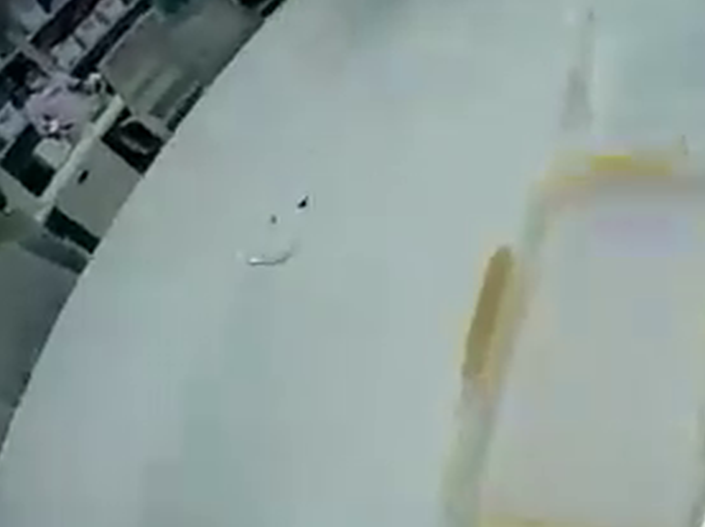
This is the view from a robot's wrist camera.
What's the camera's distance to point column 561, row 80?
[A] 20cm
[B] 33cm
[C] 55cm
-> B
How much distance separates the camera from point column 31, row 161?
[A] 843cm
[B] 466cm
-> B
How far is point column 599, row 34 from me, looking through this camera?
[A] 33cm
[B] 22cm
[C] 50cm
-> A
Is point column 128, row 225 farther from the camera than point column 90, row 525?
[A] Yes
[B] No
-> A
